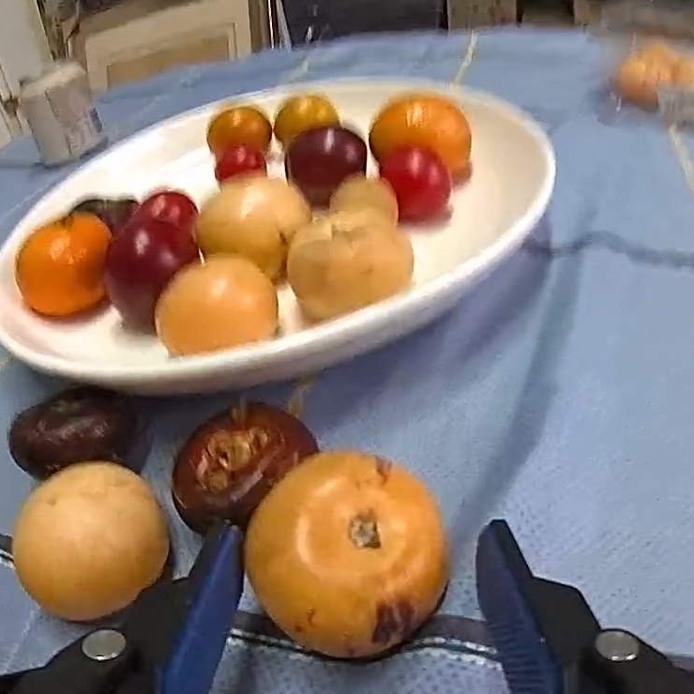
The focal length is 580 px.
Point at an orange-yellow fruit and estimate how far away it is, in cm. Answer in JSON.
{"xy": [346, 553], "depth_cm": 11.3}
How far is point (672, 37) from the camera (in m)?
0.309
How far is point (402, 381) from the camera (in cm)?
18.8
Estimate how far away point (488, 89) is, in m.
0.381
